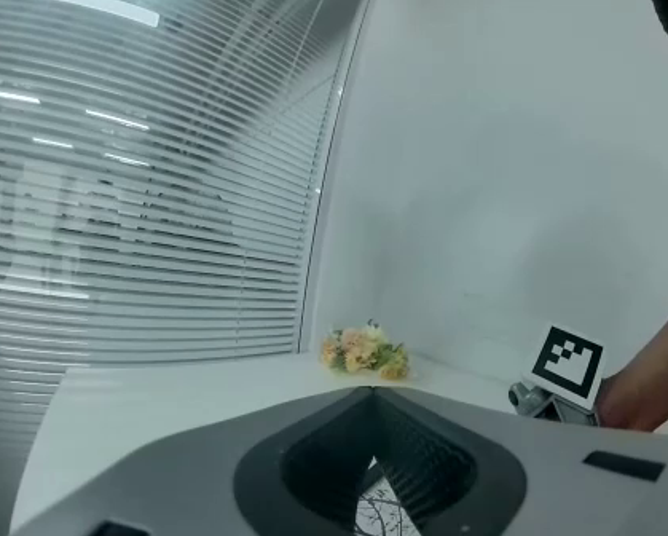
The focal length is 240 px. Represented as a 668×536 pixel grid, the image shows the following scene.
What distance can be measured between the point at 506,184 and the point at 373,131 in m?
0.486

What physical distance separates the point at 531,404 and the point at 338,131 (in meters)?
0.802

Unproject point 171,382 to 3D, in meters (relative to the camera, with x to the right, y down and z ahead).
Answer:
(-0.310, 0.208, 0.398)

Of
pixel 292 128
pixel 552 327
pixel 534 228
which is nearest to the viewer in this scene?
pixel 552 327

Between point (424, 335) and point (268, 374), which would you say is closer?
point (268, 374)

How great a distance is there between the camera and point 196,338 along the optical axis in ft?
1.635

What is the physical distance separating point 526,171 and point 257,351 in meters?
0.842

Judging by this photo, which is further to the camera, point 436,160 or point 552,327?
point 436,160

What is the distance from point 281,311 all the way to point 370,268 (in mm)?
328

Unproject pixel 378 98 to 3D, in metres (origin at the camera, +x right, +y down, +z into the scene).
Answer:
(0.141, -0.623, 0.762)

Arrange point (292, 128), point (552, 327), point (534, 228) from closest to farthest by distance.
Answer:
point (552, 327), point (534, 228), point (292, 128)

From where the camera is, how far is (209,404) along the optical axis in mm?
363

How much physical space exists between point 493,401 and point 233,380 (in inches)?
22.42

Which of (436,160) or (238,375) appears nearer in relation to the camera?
(238,375)

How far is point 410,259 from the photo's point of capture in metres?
0.718

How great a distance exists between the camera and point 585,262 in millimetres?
371

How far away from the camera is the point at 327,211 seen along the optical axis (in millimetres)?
785

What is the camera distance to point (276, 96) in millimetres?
547

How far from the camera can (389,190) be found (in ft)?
2.521

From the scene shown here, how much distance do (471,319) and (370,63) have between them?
0.973m

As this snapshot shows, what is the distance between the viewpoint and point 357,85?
744mm

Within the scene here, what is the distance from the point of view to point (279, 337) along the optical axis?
664mm

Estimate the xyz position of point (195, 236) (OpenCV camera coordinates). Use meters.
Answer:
(-0.294, -0.064, 0.488)
